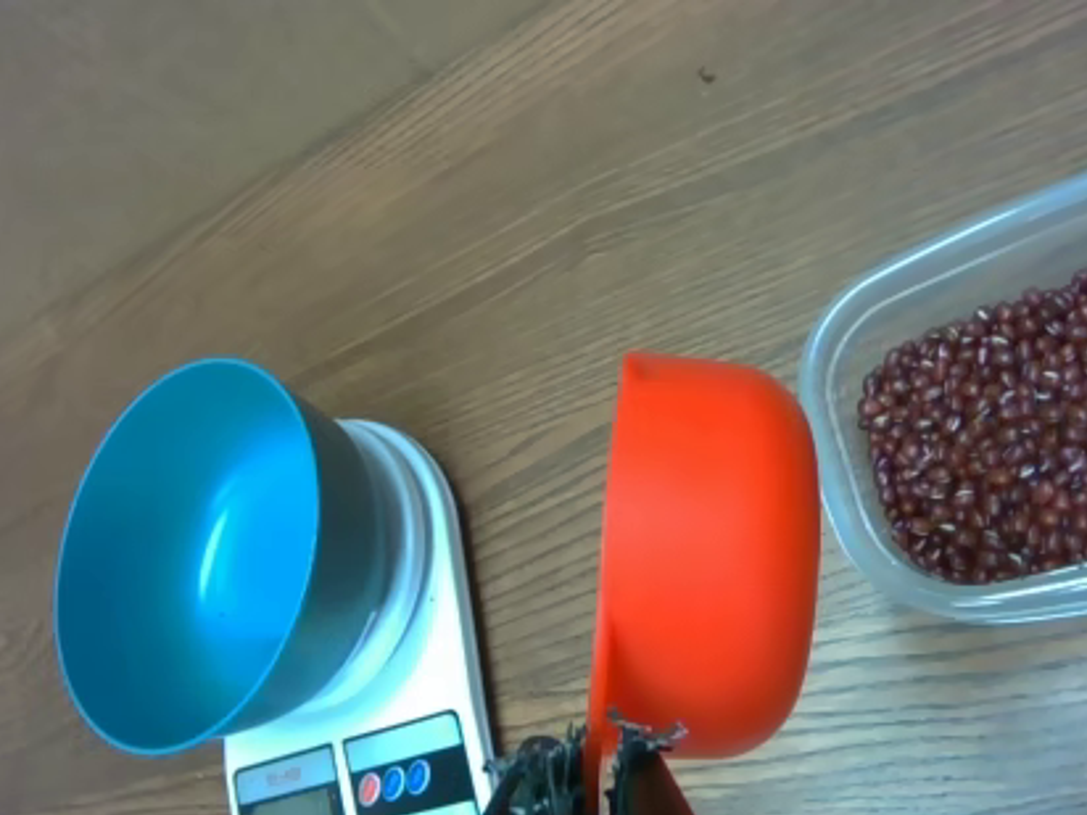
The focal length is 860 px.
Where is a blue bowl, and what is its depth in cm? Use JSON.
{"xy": [222, 544], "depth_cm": 43.3}
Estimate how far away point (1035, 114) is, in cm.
33.4
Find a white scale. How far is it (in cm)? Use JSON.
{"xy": [357, 779], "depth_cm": 38.8}
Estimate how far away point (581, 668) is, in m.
0.371
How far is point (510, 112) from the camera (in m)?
0.471
